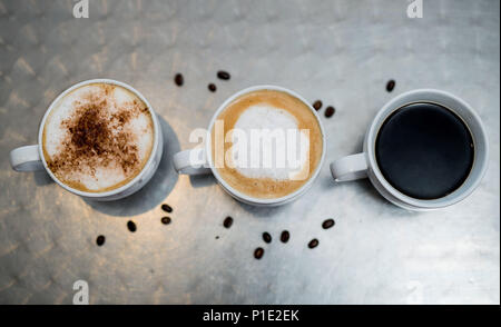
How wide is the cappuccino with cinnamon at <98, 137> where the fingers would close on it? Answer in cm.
~9.3cm
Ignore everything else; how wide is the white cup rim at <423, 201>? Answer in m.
~0.096m
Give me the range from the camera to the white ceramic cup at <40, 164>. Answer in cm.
~38.4cm
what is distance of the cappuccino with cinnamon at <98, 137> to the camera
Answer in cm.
~38.0cm
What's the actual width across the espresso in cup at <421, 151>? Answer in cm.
~9.7cm
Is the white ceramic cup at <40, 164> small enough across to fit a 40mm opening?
No
